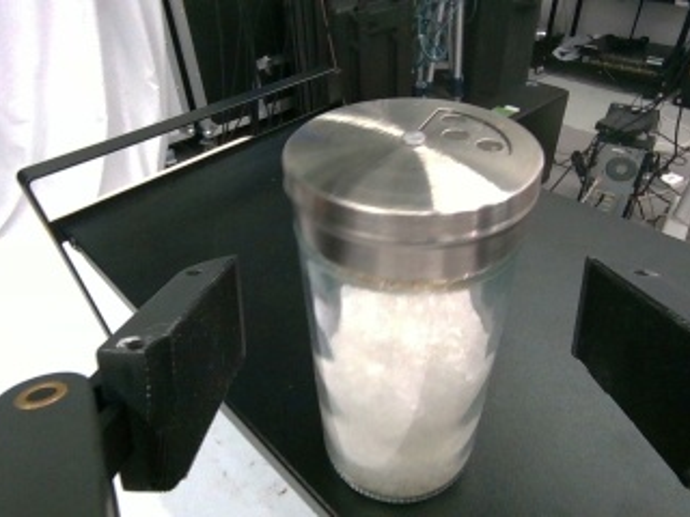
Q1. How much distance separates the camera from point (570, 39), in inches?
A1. Approx. 105.7 inches

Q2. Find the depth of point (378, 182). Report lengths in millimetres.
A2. Approx. 78 millimetres

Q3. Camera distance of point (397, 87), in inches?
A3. Approx. 78.1 inches

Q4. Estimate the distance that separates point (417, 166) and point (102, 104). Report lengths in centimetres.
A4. Approx. 172.7 centimetres

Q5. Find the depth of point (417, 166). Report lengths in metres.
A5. Approx. 0.082 metres

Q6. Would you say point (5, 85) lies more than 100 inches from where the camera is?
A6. No

